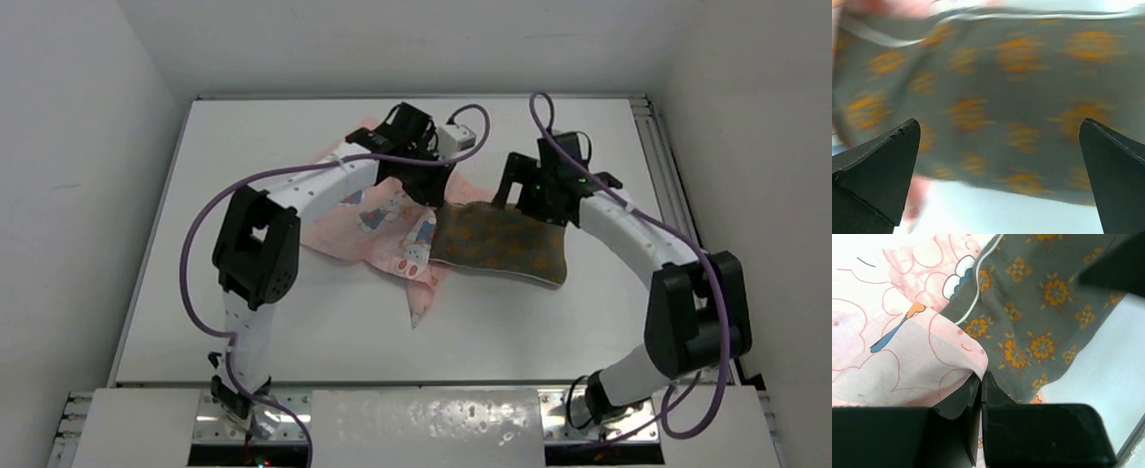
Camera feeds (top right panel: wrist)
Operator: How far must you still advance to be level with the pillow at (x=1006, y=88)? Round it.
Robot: 2 inches
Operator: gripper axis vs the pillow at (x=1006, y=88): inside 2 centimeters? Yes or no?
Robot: no
